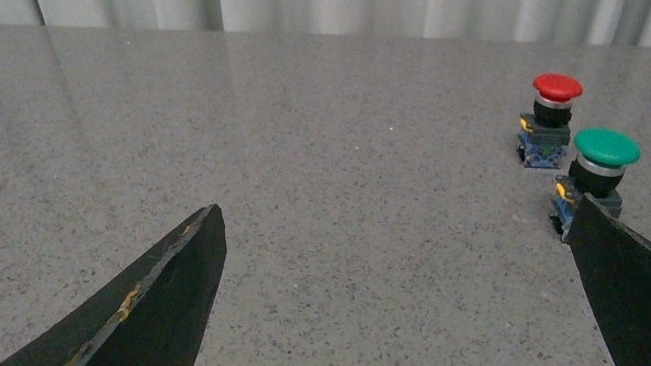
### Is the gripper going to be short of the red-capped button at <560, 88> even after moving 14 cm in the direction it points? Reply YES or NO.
YES.

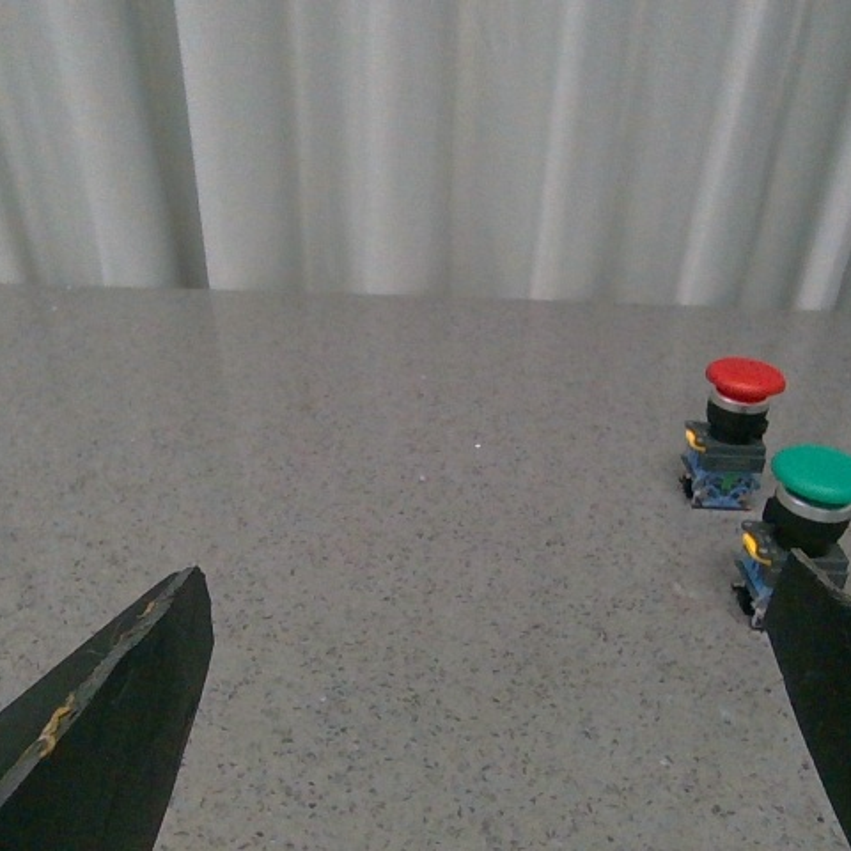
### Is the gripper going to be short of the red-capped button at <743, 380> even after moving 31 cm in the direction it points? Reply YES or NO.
NO.

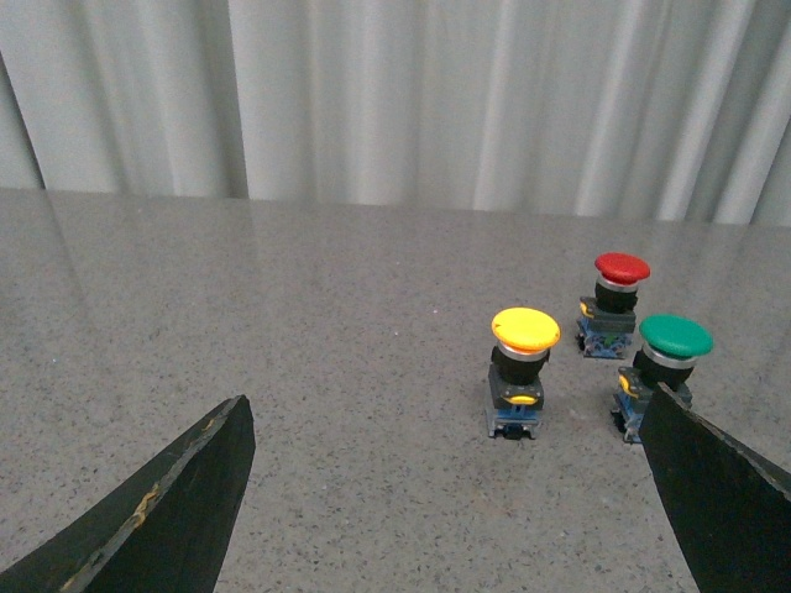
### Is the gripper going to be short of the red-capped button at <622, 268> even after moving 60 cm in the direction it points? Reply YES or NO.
NO.

